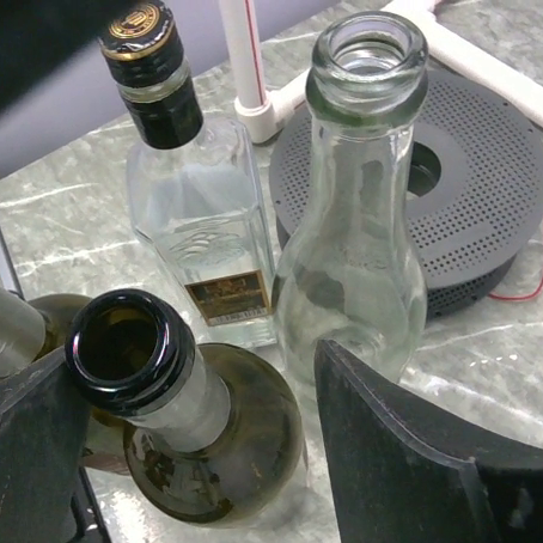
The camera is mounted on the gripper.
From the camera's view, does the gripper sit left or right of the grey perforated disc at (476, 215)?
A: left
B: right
A
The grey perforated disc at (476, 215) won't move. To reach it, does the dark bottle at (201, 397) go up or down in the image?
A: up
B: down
A
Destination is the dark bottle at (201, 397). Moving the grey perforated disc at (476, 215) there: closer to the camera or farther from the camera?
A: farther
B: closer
B
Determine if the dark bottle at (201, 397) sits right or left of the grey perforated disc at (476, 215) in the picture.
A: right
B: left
B
